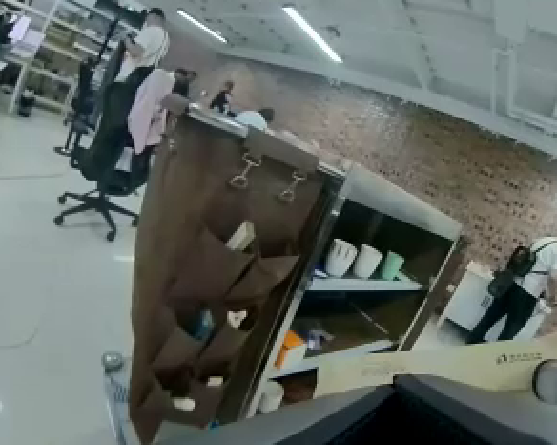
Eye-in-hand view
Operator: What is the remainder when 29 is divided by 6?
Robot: 5
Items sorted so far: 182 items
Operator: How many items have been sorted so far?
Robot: 182 items
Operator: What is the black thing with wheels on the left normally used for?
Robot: Sitting on at a desk.
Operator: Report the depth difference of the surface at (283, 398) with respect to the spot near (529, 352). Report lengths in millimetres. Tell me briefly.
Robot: About 870 mm.
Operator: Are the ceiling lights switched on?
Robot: Yes, the ceiling lights are glowing.
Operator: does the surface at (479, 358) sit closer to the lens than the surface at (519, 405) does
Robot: No.
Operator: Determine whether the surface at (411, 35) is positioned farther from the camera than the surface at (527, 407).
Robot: Yes.
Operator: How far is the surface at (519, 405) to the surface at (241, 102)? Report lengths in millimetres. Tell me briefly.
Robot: Looks like 5367 mm.
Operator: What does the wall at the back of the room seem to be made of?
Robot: It seems to be made of brick.
